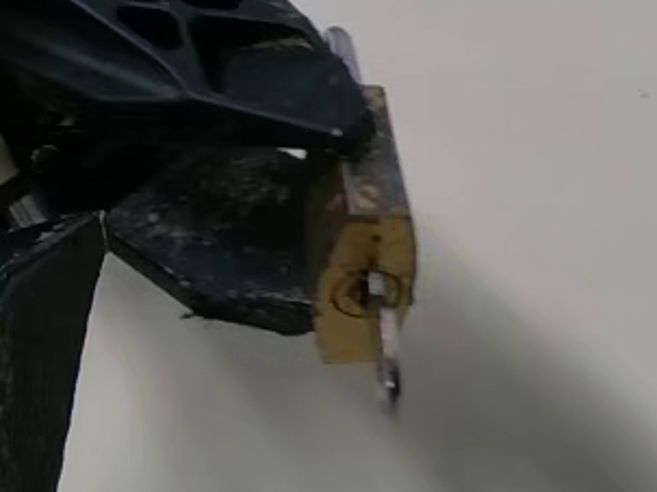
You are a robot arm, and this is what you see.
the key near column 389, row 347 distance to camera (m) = 0.125
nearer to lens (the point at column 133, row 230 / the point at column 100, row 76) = point at column 100, row 76
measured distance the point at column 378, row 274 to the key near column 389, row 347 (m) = 0.016
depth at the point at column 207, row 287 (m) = 0.136
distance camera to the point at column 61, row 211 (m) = 0.141
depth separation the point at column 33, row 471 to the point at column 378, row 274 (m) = 0.035
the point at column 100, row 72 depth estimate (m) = 0.112
